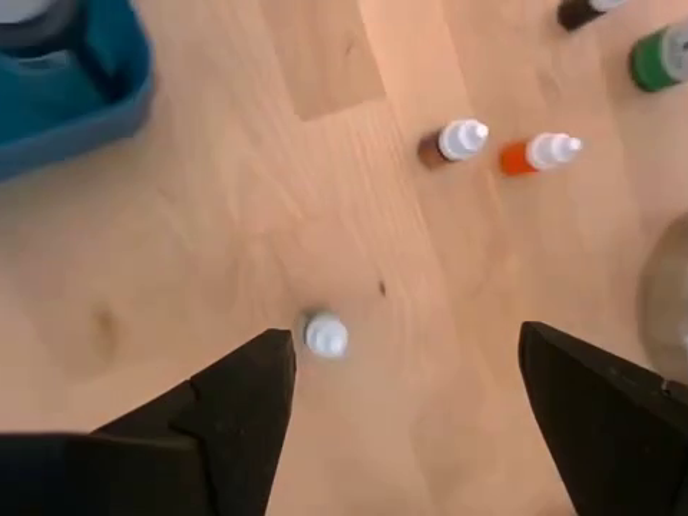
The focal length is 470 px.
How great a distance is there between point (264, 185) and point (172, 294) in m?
0.07

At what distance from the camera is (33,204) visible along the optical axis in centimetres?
19.9

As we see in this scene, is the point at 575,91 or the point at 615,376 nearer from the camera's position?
the point at 615,376

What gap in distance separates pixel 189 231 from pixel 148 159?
0.117 ft

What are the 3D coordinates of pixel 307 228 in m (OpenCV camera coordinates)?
(-0.017, -0.014, 0.229)

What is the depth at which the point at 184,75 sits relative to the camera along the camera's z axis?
0.697 feet

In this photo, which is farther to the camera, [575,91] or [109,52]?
[575,91]

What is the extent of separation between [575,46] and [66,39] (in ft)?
0.84

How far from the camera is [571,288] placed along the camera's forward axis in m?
0.27

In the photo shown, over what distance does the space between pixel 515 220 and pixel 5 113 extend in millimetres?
246

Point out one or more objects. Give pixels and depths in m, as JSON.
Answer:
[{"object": "brown bottle", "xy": [456, 141], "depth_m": 0.211}, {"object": "small white-capped bottle", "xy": [324, 334], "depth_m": 0.206}]

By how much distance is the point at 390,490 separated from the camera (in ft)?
0.80

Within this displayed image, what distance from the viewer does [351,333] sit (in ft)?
0.77

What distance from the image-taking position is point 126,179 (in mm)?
208

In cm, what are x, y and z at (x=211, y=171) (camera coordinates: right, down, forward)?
(-6.0, -4.0, 21.7)

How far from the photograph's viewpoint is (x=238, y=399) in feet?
0.23

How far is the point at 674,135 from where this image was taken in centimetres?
28.6

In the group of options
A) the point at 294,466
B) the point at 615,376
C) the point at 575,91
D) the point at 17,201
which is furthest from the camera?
the point at 575,91
